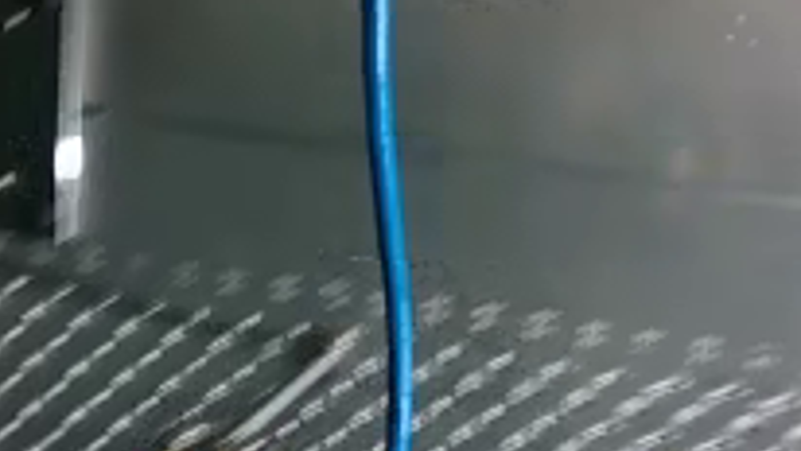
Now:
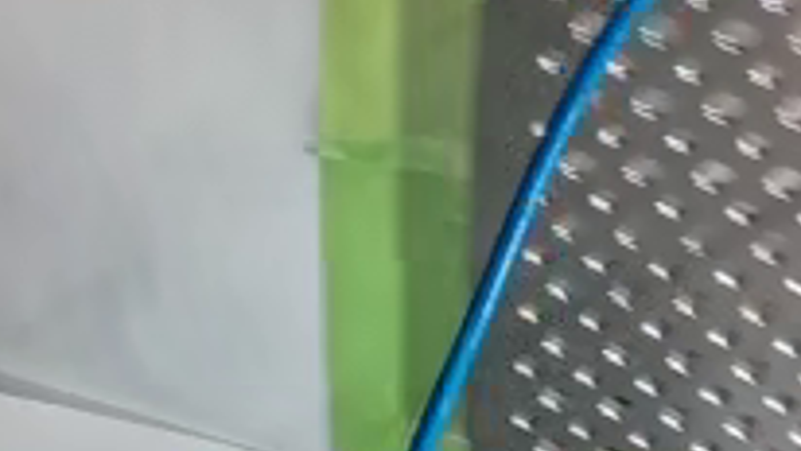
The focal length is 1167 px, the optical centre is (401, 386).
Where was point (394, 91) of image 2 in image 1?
out of view
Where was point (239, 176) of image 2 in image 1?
out of view
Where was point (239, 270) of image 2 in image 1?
out of view
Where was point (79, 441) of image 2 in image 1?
out of view
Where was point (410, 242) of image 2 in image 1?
out of view
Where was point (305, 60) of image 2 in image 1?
out of view
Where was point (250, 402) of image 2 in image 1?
out of view
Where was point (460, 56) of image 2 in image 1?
out of view
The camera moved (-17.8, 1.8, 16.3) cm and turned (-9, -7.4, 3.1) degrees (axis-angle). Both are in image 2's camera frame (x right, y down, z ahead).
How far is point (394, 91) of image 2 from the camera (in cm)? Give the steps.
In image 1: out of view, so can't triangulate
Depth by eye: about 36.2 cm
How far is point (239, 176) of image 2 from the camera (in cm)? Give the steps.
In image 1: out of view, so can't triangulate
Depth by eye: about 39.3 cm
